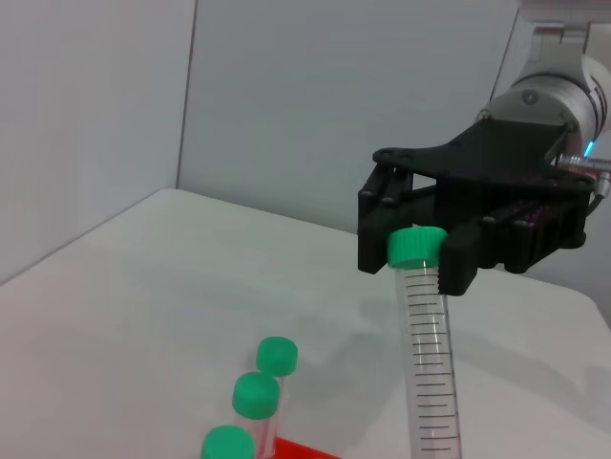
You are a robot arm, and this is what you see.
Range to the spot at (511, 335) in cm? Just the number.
60.7
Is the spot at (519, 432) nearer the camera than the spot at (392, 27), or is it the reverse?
spot at (519, 432)
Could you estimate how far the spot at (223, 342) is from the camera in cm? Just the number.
49.4
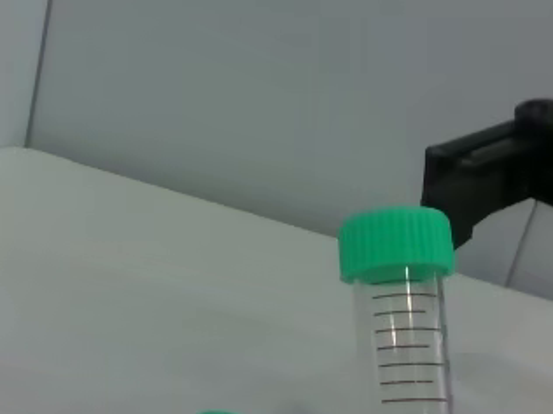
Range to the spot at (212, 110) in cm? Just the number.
80.3
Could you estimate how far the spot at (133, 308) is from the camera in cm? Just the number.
61.4
